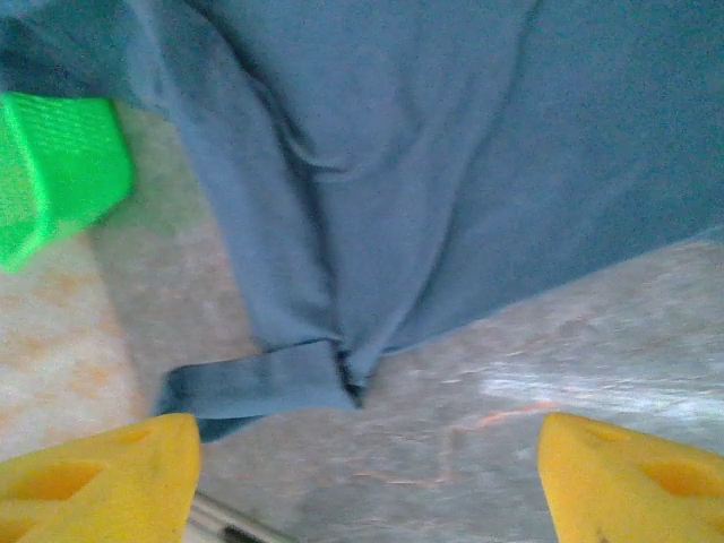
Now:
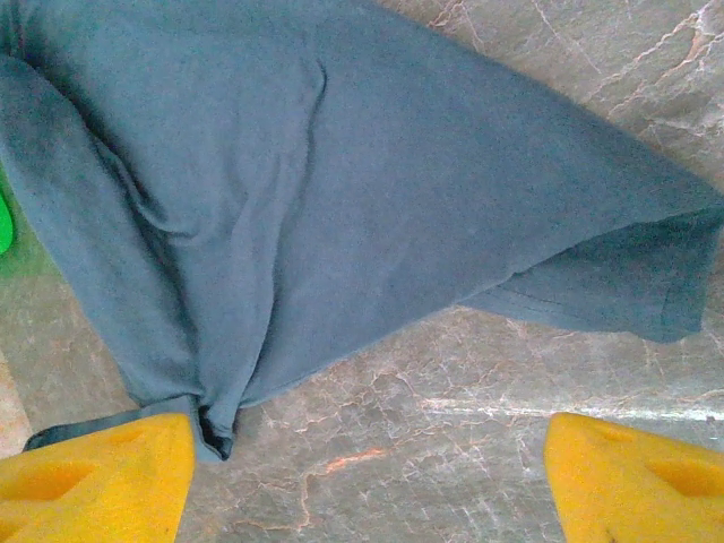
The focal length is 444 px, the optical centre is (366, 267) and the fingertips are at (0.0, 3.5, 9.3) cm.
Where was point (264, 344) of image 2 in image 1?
[426, 286]
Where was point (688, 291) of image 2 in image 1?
out of view
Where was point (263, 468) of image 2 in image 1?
[396, 421]
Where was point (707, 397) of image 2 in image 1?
out of view
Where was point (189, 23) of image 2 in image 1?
out of view
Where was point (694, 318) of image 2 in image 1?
out of view
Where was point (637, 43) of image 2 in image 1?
out of view
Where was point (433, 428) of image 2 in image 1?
[632, 381]
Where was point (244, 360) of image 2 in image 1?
[396, 304]
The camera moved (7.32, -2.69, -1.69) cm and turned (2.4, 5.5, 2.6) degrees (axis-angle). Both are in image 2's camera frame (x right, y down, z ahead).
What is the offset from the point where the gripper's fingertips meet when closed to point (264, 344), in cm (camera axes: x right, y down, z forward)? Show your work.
Same point in image 1: (426, 286)
Lens distortion: small
Without the rotation = (426, 286) rotated by (-2.4, -5.5, -2.6) degrees = (384, 303)
Disparity in x = 384 - 264 = 120 px
Pixels from centre = 384 - 366 = 18 px
Depth = (focal length · move right - pixels from centre · move ahead) / disparity = (444 · 7.32 - 18 · (-1.69)) / 120 = (3250.08 - (-30.42)) / 120 = 3280.5 / 120 = 27.3 cm
Right of the camera = (x - centre x) · depth / focal length = (264 - 366) · 27.3 / 444 = -6.3 cm
Down from the camera = (y - centre y) · depth / focal length = (344 - 267) · 27.3 / 444 = 4.7 cm
Offset = (right, down, depth) - fingertips = (-6.3, 4.7, 27.3) - (0.0, 3.5, 9.3) = (-6.3, 1.2, 18.0) cm
Between the fingers? no
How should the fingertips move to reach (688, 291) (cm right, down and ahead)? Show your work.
Same point in image 1: out of view, so can't triangulate
Depth ≈ 15.0 cm
Right of the camera = (x - centre x) · depth / focal length = (688 - 366) · 15.0 / 444 = 10.9 cm
Down from the camera = (y - centre y) · depth / focal length = (291 - 267) · 15.0 / 444 = 0.8 cm
Offset = (right, down, depth) - fingertips = (10.9, 0.8, 15.0) - (0.0, 3.5, 9.3) = (10.9, -2.7, 5.7) cm
Between the fingers? no
